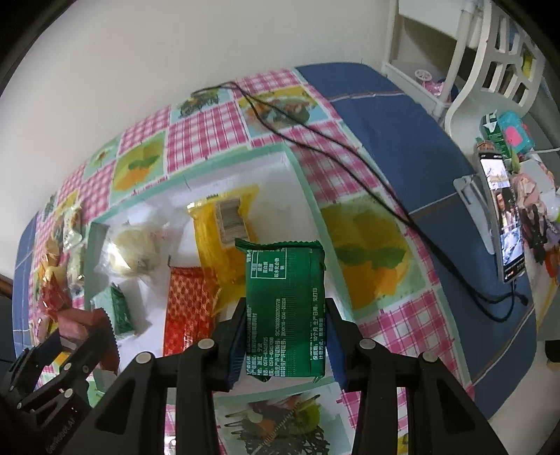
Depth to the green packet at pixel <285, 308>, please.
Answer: ~102 mm
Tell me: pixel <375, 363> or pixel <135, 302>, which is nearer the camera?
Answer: Pixel <375, 363>
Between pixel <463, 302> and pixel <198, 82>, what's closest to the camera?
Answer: Pixel <463, 302>
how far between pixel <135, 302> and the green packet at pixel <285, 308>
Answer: ~200 mm
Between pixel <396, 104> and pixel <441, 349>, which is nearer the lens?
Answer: Pixel <441, 349>
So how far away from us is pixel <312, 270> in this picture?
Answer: ~110 mm
